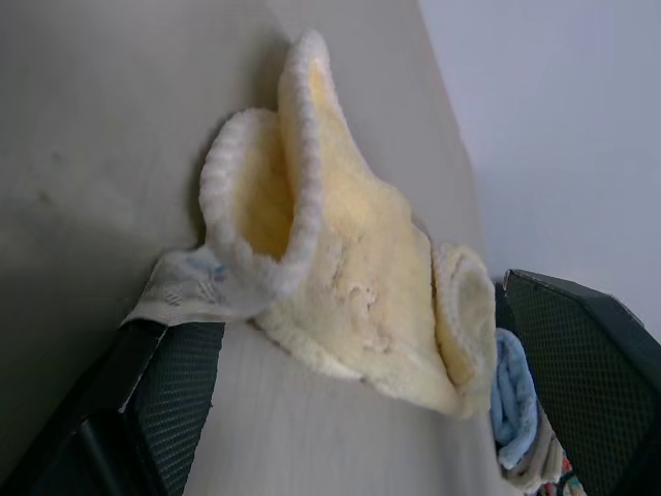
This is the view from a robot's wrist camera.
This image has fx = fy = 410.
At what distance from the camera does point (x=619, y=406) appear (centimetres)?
6.1cm
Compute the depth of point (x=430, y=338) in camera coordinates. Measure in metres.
0.215m
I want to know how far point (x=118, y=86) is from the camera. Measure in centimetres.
8.1cm
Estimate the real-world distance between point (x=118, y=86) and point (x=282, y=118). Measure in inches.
1.9in
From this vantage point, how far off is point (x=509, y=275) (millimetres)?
100mm
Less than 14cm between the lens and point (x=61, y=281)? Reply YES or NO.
YES
